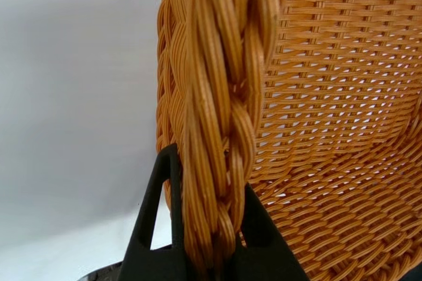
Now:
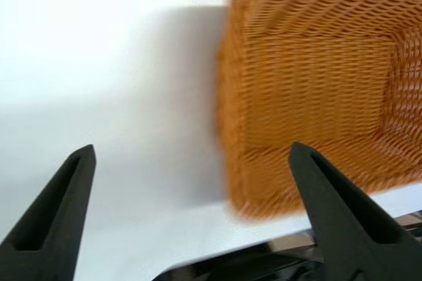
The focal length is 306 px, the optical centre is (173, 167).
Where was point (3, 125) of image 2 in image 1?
out of view
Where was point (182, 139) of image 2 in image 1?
[127, 124]
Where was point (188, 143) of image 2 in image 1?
[134, 130]
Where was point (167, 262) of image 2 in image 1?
[96, 265]
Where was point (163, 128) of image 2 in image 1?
[102, 110]
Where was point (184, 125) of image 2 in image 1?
[131, 107]
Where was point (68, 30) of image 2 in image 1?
out of view
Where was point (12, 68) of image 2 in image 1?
out of view
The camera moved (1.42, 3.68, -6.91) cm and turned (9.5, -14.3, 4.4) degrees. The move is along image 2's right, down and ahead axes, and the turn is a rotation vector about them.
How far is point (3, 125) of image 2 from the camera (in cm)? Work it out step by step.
In image 1: out of view, so can't triangulate
Estimated depth ≈ 25.9 cm
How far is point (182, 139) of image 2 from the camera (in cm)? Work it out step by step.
In image 1: (127, 124)
Lens distortion: small
Corrected for the turn = (127, 124) rotated by (-9.5, 14.3, -4.4) degrees = (203, 176)
Disparity in y = 176 − 139 = 37 px
Pixels from centre = 176 − 167 = 9 px
Depth = (focal length × move down − pixels from centre × move ahead) ÷ disparity = (306 × 3.68 − 9 × (-6.91)) ÷ 37 = (1126.08 − (-62.19)) ÷ 37 = 1188.27 ÷ 37 = 32.1 cm
